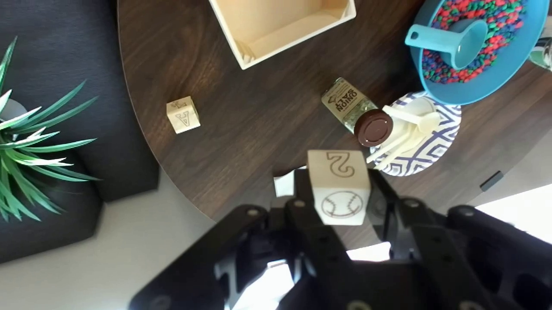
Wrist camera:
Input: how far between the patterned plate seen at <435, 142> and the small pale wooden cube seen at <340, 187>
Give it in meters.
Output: 0.411
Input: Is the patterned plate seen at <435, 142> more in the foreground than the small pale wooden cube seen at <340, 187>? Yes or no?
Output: No.
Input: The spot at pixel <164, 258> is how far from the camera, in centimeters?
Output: 101.6
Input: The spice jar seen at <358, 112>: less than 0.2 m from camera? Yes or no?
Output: No.
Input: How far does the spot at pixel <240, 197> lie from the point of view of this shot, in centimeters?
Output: 50.2
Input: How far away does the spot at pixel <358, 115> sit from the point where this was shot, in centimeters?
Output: 37.1
